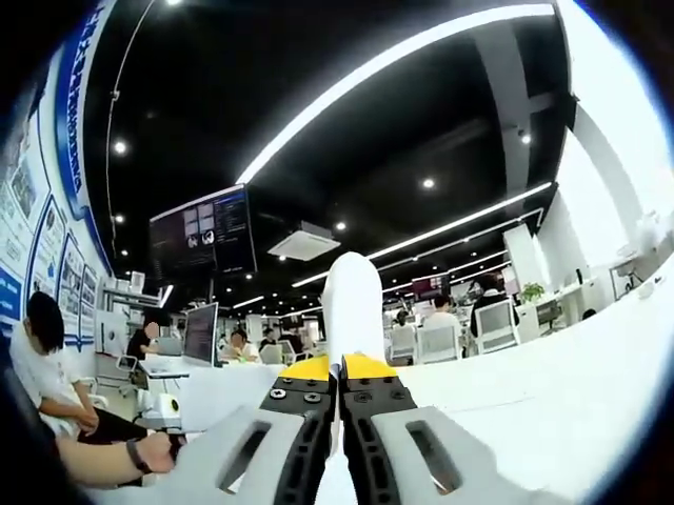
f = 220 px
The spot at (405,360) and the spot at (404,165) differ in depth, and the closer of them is the spot at (404,165).
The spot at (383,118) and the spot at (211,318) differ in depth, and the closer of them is the spot at (211,318).
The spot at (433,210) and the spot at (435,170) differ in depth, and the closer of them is the spot at (435,170).
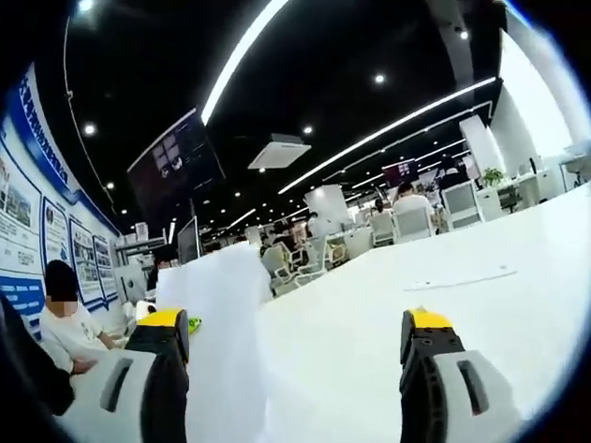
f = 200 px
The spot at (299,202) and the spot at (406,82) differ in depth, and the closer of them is the spot at (406,82).
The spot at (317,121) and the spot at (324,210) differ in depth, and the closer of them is the spot at (317,121).
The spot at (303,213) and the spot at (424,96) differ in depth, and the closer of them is the spot at (424,96).
